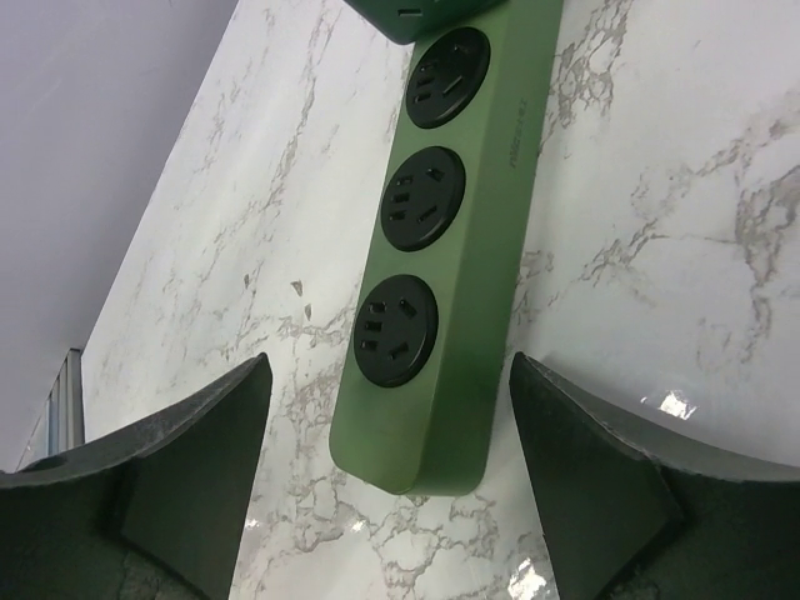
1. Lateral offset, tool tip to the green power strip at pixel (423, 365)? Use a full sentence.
For the fingers to line up with the green power strip at pixel (423, 365), the hand should shift 0.9 cm right.
